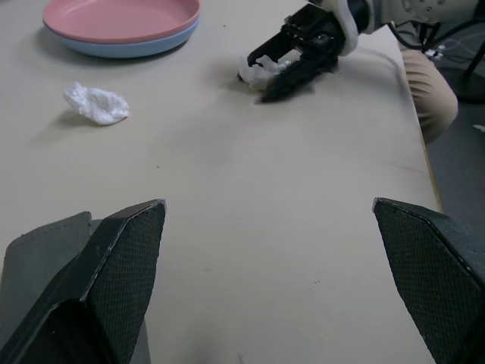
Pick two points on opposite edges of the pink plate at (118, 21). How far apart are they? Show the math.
Actual span ≈ 18.2 cm
Edge pixels: (44, 21), (195, 21)
Span in the image = 195 − 44 = 151 px
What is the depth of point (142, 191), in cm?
21.9
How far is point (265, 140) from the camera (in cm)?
26.3
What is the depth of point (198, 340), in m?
0.153
